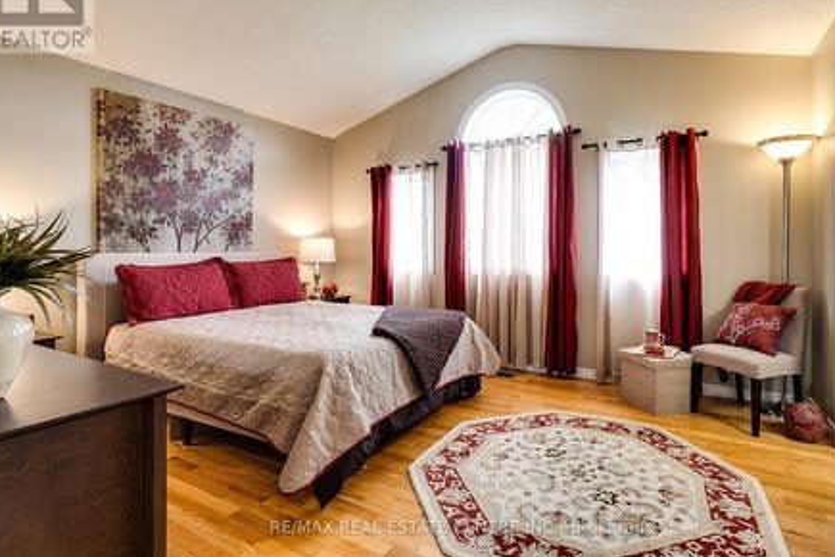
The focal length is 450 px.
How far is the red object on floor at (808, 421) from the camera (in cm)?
263.1
